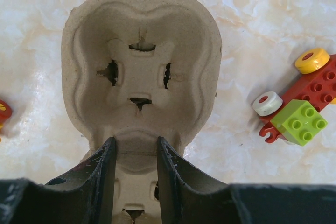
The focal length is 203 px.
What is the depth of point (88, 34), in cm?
13.5
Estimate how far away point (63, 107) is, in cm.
22.9
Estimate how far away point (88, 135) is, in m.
0.146
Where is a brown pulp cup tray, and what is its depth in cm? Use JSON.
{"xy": [141, 60], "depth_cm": 17.2}
